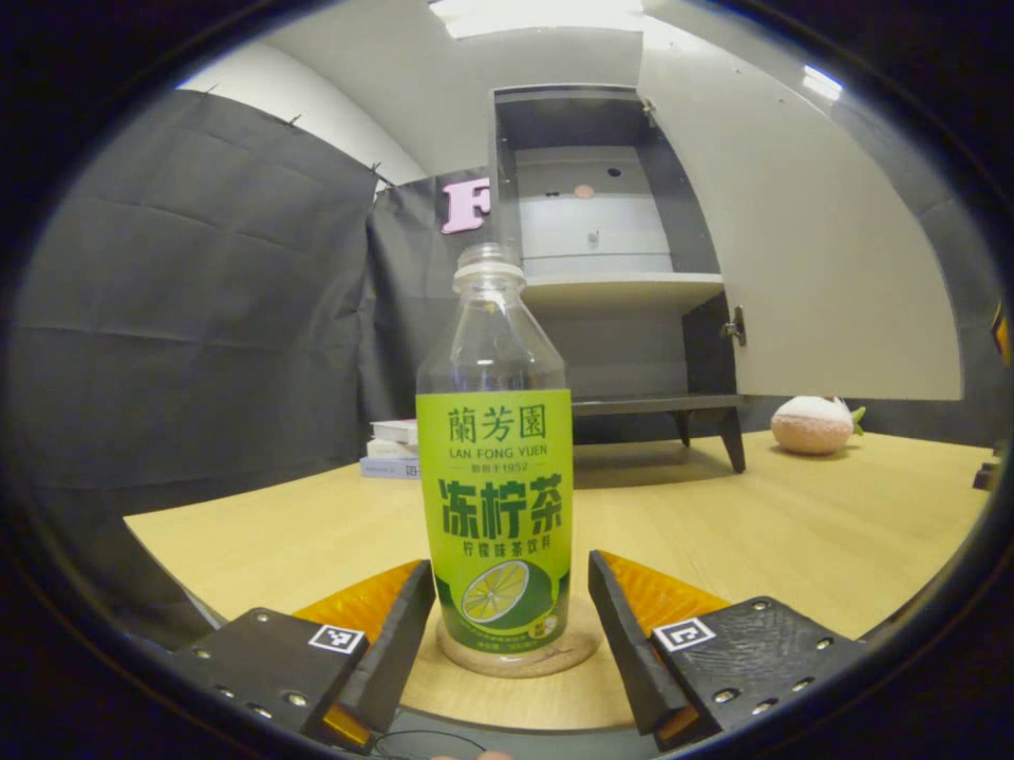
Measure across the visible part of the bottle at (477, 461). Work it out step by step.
Physical size ≈ 5.7 cm
Edge pixels: (419, 468), (573, 452)
Apparent size = √((573 − 419)² + (468 − 452)²) = 155 px
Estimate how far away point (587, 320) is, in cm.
72.0
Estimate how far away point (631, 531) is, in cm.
29.5
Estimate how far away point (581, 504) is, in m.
0.397
